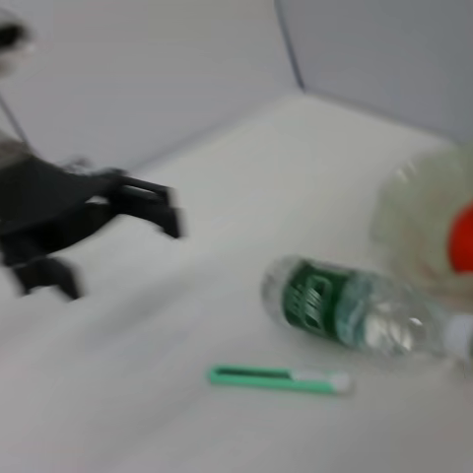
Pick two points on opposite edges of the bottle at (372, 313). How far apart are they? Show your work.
Real span ≈ 5.7 cm
Opposite edges: (360, 349), (386, 277)
Apparent span = √((386 - 360)² + (349 - 277)²) = 77 px
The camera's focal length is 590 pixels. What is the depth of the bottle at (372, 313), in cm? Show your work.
Distance = focal length × real span / apparent span = 590 × 5.7 / 77 = 43.7 cm
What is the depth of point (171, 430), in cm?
47.0
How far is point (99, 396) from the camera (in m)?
0.526
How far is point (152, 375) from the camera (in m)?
0.526
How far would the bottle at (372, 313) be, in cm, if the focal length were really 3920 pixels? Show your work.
Distance = focal length × real span / apparent span = 3920 × 5.7 / 77 = 290.2 cm
